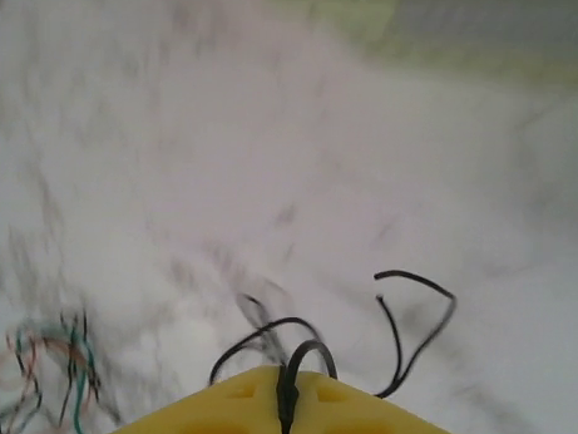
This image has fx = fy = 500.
1. Is the surface at x=228, y=44 nearer than 60 cm to the camera or not? (Y/N)
Y.
2. For the log: distance between the surface at x=455, y=25 and the surface at x=309, y=152? Roughly is fine.
9 cm.
3. How far away does the surface at x=535, y=64 sit from the point where this was shot? Roughly is fine.
20 cm.
4. Checking: how far is the surface at x=228, y=44 from the surface at x=107, y=208? Roughly is fine.
14 cm.
